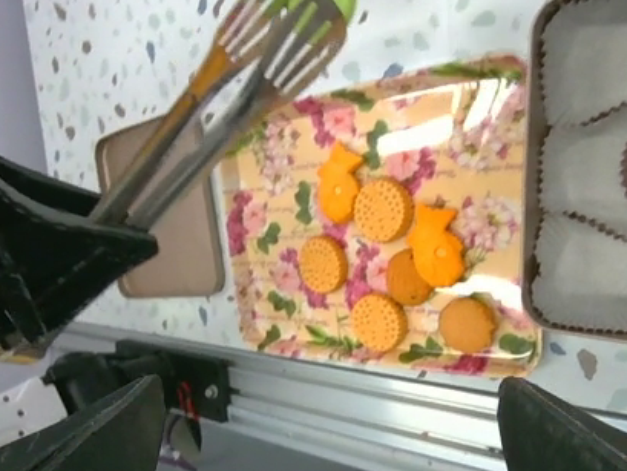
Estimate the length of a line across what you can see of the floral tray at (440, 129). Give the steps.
True size ≈ 21.2 cm
Edges: (371, 84), (387, 363)
Size in the image = √((387 − 371)² + (363 − 84)²) = 279 px
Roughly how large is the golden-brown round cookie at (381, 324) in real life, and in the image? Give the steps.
True size ≈ 4.8 cm
Edges: (358, 301), (400, 343)
Size in the image = √((400 − 358)² + (343 − 301)²) = 59 px
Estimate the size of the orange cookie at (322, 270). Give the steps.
True size ≈ 4.6 cm
Edges: (322, 237), (322, 292)
Size in the image = 292 − 237 = 55 px
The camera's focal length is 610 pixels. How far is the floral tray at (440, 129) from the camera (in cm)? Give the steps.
Distance from the camera = focal length × true size / size in the image = 610 × 21.2 / 279 = 46.4 cm
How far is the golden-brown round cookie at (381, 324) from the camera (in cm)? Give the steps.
Distance from the camera = focal length × true size / size in the image = 610 × 4.8 / 59 = 49.6 cm
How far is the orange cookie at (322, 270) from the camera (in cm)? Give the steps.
Distance from the camera = focal length × true size / size in the image = 610 × 4.6 / 55 = 51.0 cm
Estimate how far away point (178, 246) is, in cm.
63.9
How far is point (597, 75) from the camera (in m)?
0.338
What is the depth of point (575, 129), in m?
0.349
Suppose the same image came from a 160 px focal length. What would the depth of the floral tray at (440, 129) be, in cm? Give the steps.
Distance from the camera = focal length × true size / size in the image = 160 × 21.2 / 279 = 12.2 cm
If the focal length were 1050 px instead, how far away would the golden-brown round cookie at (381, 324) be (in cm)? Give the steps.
Distance from the camera = focal length × true size / size in the image = 1050 × 4.8 / 59 = 85.4 cm
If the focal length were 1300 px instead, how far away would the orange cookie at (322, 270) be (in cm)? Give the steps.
Distance from the camera = focal length × true size / size in the image = 1300 × 4.6 / 55 = 108.7 cm
